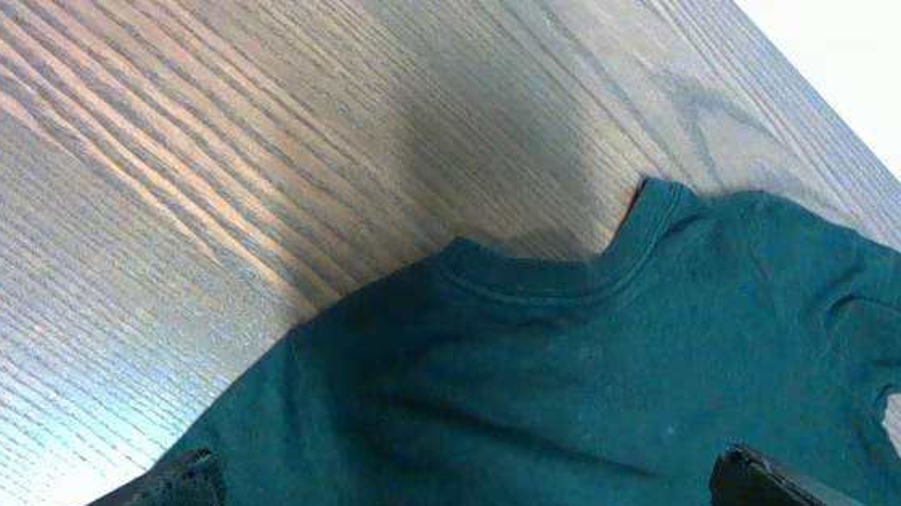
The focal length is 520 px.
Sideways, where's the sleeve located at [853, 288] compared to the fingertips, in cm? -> Right 26.9 centimeters.
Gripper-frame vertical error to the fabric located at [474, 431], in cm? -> Down 9.8 centimeters.
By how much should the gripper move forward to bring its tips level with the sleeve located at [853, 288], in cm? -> Roughly 25.7 centimeters.
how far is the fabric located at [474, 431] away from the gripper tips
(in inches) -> Roughly 6.2 inches.
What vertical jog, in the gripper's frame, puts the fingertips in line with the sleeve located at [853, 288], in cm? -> Down 8.6 centimeters.
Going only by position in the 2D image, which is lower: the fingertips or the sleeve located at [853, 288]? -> The fingertips.
